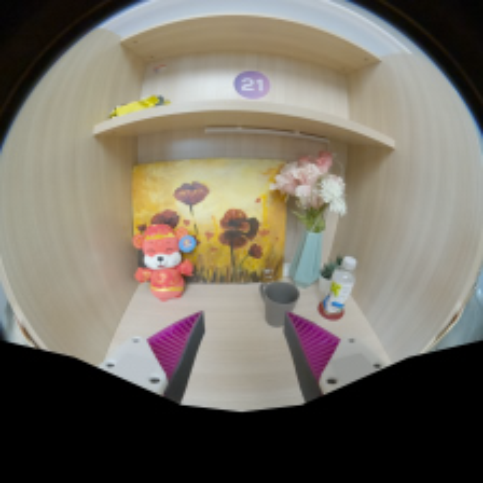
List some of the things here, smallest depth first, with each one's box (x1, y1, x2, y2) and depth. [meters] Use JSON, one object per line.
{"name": "clear plastic bottle", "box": [323, 257, 356, 315], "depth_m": 0.433}
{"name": "pink and white flowers", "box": [270, 151, 347, 233], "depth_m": 0.454}
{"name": "red plush toy", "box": [134, 224, 196, 302], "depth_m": 0.485}
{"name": "gray mug", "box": [259, 282, 300, 328], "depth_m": 0.487}
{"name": "teal vase", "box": [289, 231, 323, 287], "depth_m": 0.551}
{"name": "yellow flower painting", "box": [132, 157, 287, 282], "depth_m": 0.560}
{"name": "small potted plant", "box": [319, 254, 343, 298], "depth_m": 0.570}

